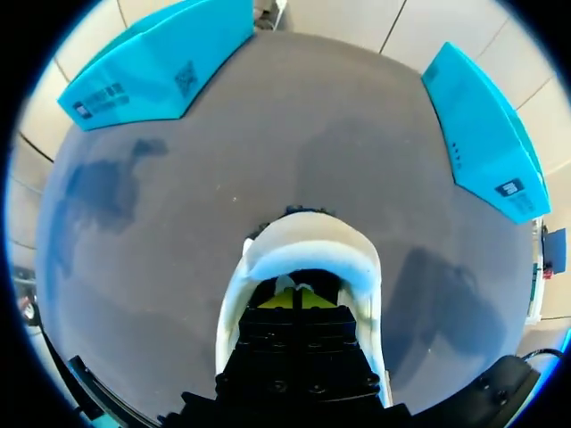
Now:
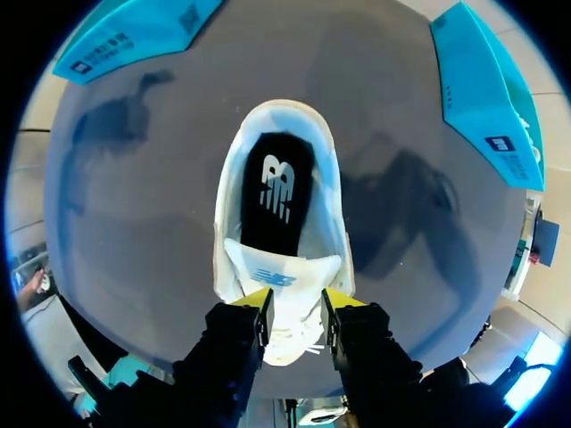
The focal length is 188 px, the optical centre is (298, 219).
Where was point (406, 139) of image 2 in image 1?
[426, 217]
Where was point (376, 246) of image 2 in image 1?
[403, 342]
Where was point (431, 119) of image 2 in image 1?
[445, 186]
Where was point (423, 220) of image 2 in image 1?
[449, 300]
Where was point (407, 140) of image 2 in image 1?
[427, 218]
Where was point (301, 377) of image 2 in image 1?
out of view
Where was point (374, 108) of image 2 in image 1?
[391, 188]
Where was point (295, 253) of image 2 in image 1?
hidden
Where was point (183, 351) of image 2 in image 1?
out of view
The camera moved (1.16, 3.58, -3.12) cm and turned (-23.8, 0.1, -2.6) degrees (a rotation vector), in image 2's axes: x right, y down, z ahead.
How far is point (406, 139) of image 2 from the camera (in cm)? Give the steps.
Match in image 1: (426, 217)
Lens distortion: too large to triangulate
Estimated depth ~ 20.8 cm
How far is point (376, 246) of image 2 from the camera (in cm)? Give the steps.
Match in image 1: (403, 342)
Lens distortion: too large to triangulate
Estimated depth ~ 23.3 cm
